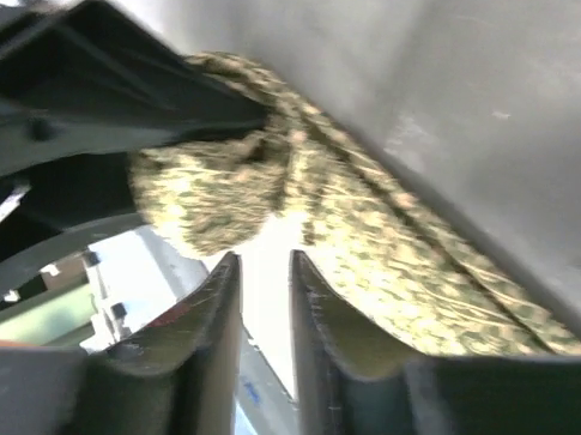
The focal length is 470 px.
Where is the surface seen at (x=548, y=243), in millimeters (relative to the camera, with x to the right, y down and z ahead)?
(61, 6, 112)

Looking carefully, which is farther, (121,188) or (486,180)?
(121,188)

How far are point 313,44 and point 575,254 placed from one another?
96mm

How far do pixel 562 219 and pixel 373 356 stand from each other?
0.204 ft

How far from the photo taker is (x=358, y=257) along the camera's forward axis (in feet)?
0.552

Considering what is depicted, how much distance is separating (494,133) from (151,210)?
0.122 meters

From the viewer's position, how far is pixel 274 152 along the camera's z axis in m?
0.173

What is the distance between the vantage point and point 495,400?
0.109 feet

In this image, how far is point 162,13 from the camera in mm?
235

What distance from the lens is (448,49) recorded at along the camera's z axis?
111mm

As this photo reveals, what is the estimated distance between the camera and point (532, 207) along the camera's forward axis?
4.36 inches

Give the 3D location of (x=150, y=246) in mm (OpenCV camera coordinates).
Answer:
(-141, 29, 469)

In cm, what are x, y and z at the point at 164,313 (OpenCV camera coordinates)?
(-2.6, 1.9, 9.5)

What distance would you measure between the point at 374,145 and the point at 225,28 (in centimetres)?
8.8

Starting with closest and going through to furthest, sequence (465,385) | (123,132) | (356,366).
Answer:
(465,385), (356,366), (123,132)

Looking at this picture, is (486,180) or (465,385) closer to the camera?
(465,385)

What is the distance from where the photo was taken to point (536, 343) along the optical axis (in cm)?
12.5

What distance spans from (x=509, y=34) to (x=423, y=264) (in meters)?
0.071

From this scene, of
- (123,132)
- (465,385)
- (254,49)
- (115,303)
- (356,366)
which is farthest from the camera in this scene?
(115,303)

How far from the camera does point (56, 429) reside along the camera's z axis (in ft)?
0.102

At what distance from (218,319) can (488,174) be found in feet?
0.244

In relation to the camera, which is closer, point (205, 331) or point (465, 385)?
point (465, 385)

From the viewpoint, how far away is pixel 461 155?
0.121m
